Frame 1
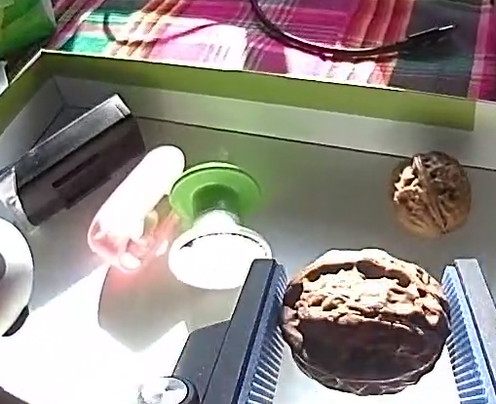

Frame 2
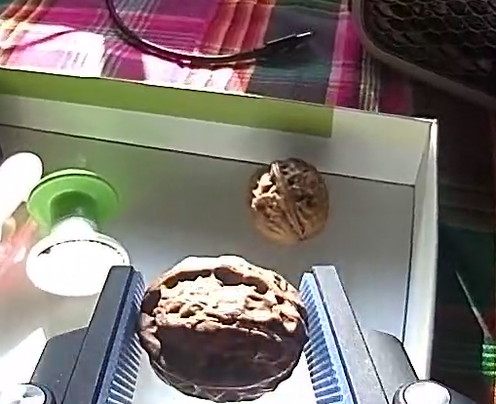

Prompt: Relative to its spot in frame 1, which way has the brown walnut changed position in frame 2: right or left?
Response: left

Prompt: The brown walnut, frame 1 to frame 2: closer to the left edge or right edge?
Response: left edge

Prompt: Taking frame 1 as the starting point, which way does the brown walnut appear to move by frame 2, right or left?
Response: left

